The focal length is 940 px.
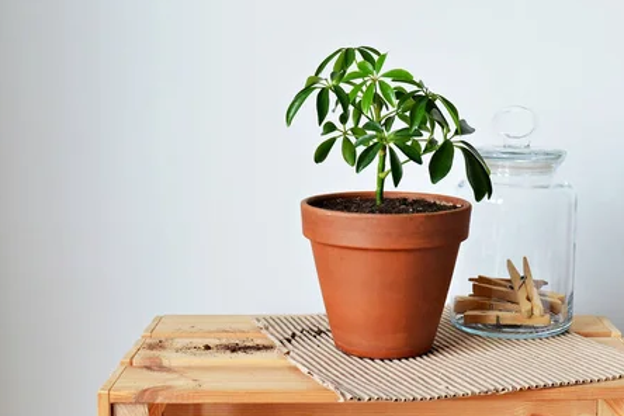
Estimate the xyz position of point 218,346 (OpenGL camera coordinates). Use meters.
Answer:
(-0.12, -0.17, -1.19)

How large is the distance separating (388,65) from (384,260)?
0.49 metres

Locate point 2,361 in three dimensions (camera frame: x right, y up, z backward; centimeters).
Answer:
(-49, -25, -152)

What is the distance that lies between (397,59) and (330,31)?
0.37 ft

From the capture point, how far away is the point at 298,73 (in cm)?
147

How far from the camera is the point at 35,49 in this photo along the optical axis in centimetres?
147

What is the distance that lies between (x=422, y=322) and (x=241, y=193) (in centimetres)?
49

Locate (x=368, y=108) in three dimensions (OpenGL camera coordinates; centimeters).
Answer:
(6, 11, -106)

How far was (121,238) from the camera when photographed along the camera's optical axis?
150cm

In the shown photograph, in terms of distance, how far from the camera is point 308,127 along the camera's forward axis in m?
1.48

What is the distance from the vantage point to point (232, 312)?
151 centimetres

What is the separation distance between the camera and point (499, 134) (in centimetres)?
139

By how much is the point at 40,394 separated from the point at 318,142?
60 cm

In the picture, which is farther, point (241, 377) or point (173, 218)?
point (173, 218)

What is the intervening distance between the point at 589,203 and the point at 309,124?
18.3 inches

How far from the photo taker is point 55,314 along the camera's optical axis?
4.96 feet

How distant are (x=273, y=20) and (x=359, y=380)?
2.16 feet

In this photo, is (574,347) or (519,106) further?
(519,106)

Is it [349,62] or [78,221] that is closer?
[349,62]

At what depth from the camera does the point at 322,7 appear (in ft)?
4.79

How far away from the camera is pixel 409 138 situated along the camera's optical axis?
3.47ft
